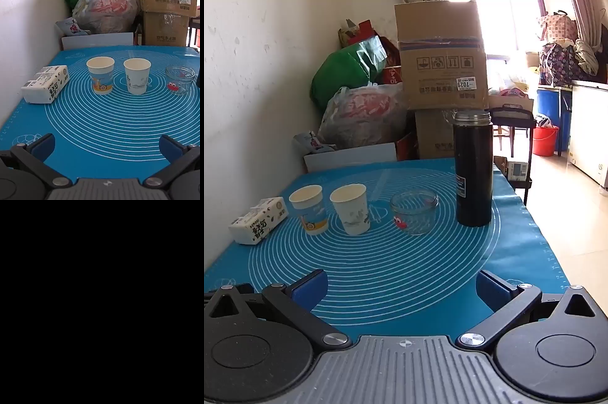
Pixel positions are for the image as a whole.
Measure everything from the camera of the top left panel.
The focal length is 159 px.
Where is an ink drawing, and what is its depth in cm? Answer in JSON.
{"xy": [137, 76], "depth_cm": 36.5}
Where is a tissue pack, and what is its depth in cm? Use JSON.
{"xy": [45, 84], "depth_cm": 36.5}
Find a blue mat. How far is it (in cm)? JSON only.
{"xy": [118, 120], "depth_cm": 33.3}
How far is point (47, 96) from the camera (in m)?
0.368
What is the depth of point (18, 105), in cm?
39.5
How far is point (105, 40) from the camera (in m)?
0.713
